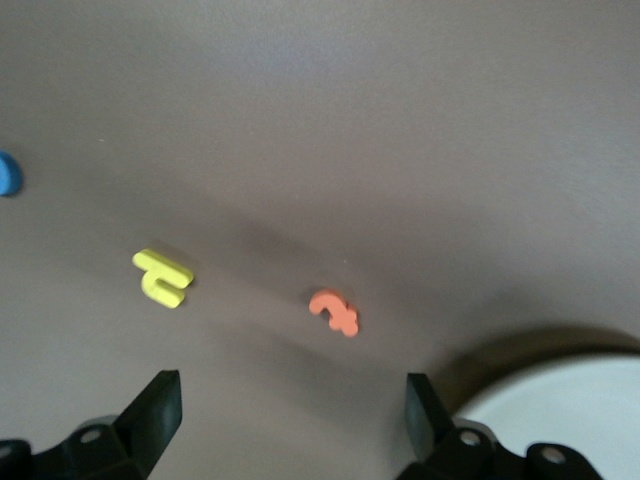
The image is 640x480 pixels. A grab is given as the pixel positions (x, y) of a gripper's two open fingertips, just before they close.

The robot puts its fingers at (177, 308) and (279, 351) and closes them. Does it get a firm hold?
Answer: No

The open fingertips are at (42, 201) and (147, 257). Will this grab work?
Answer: No

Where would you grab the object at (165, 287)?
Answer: [[149, 306], [175, 244]]

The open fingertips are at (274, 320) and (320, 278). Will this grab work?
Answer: No

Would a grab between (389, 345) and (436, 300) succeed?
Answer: No

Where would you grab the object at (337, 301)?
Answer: [[313, 331], [359, 287]]

